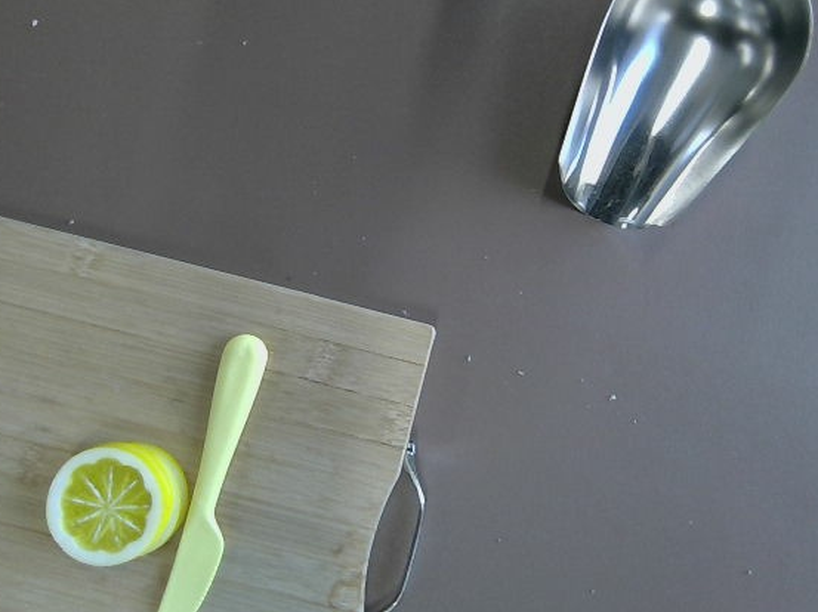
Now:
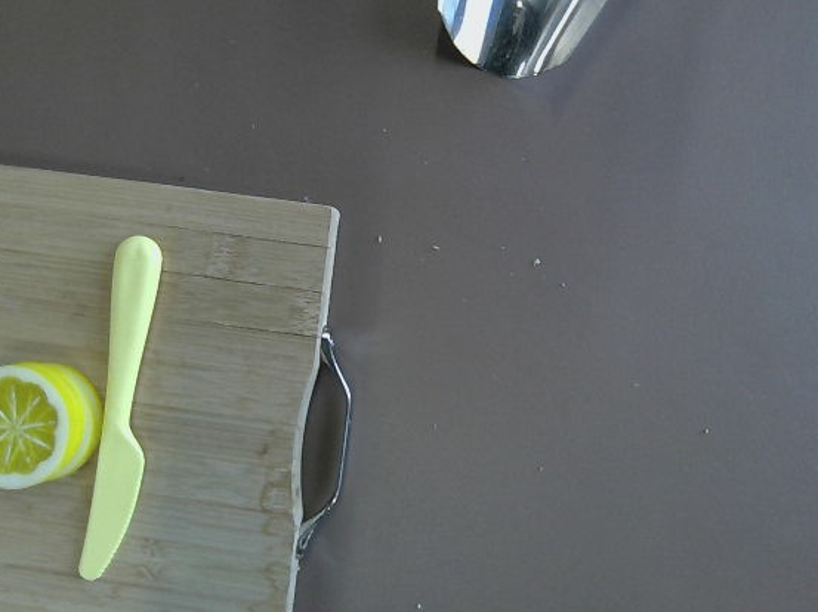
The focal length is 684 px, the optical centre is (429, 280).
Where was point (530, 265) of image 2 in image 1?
[606, 400]
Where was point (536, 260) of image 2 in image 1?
[612, 396]
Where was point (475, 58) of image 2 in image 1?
[582, 201]
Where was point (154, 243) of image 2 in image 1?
[262, 343]
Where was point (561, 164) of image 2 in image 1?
[646, 311]
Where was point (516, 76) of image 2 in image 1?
[615, 225]
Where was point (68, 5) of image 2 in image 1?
[201, 100]
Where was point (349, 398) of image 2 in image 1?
[423, 505]
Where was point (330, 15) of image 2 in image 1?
[449, 145]
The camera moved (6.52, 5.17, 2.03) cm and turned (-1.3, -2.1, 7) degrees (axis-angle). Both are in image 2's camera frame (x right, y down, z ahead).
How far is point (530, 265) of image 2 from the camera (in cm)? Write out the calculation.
Match in image 1: (606, 400)
Lens distortion: small
Corrected for the turn = (606, 400) rotated by (1.3, 2.1, -7) degrees = (645, 361)
Shift in x = 645 - 530 = 115 px
Pixels from centre = 645 - 429 = 216 px
Depth = (focal length * move right - pixels from centre * move ahead) / shift = (684 * 6.52 - 216 * 2.03) / 115 = (4459.68 - 438.48) / 115 = 4021.2 / 115 = 35.0 cm
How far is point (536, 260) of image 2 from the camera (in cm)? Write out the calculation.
Match in image 1: (612, 396)
Lens distortion: small
Corrected for the turn = (612, 396) rotated by (1.3, 2.1, -7) degrees = (650, 356)
Shift in x = 650 - 536 = 114 px
Pixels from centre = 650 - 429 = 221 px
Depth = (focal length * move right - pixels from centre * move ahead) / shift = (684 * 6.52 - 221 * 2.03) / 114 = (4459.68 - 448.63) / 114 = 4011.05 / 114 = 35.2 cm
